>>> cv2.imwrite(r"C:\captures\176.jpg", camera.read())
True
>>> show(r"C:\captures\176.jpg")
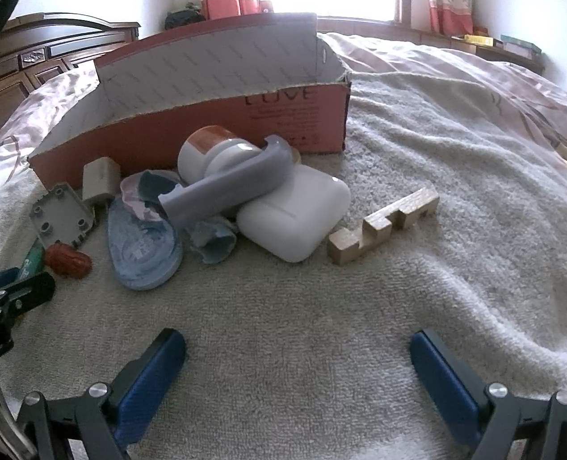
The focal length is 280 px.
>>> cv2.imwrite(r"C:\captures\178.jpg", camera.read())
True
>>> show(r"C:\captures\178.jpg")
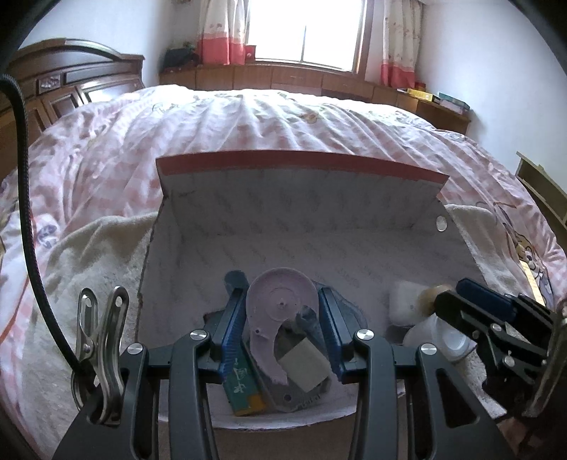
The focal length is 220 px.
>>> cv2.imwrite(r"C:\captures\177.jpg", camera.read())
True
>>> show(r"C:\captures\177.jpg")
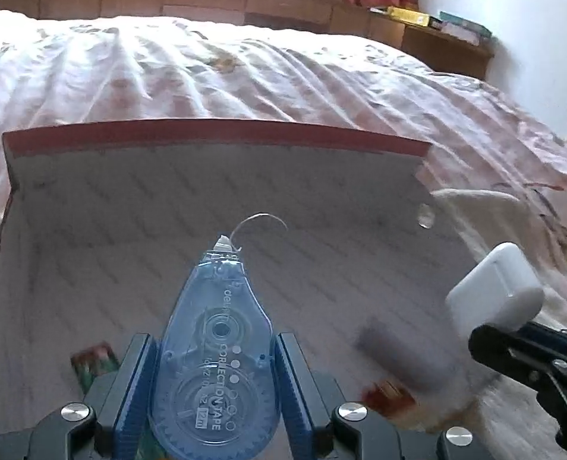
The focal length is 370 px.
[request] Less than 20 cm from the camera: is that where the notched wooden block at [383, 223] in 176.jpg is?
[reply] Yes.
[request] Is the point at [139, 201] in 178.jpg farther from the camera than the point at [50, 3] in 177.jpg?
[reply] No.
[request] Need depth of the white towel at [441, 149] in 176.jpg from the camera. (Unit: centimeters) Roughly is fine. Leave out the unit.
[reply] 19
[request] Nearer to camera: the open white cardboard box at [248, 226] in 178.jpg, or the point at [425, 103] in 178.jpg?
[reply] open white cardboard box at [248, 226] in 178.jpg
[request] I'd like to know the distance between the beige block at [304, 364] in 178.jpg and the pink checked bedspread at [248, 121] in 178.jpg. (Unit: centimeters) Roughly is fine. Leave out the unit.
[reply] 39
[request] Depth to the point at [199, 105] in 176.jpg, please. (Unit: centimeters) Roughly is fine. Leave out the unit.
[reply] 15
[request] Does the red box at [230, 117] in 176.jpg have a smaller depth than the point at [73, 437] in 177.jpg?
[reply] No.
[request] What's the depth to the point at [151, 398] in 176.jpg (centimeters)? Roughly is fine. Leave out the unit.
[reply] 7
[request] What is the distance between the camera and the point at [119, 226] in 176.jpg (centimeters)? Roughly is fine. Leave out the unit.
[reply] 14
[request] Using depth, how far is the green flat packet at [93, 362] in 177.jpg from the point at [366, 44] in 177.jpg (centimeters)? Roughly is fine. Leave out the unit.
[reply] 150
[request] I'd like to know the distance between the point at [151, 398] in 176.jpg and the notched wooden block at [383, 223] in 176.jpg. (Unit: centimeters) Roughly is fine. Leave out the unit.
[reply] 13
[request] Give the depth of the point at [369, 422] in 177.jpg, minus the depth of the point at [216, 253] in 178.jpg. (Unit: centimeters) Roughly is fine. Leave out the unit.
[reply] -12
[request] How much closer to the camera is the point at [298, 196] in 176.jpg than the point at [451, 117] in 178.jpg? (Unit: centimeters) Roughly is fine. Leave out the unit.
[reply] 136
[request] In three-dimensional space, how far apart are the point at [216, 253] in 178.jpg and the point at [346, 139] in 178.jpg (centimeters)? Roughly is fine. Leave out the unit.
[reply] 32
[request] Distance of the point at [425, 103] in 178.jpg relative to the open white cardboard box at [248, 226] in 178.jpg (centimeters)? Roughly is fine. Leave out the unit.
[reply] 250
